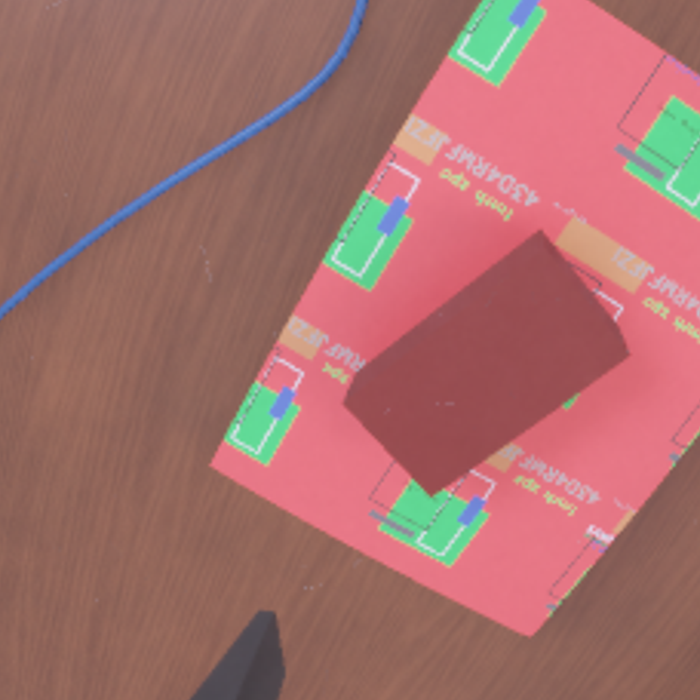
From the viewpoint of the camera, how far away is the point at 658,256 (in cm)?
22.1

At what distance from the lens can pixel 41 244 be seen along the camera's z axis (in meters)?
0.284

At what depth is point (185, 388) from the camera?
29.3 cm

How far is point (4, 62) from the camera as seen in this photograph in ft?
0.867

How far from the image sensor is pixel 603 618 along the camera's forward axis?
299mm

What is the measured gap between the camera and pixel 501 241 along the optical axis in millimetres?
227

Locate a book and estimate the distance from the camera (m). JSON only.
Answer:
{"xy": [627, 222], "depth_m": 0.219}

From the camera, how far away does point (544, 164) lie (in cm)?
21.8

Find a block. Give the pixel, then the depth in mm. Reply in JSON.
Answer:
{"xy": [486, 366], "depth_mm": 217}

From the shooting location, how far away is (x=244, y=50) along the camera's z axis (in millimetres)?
249
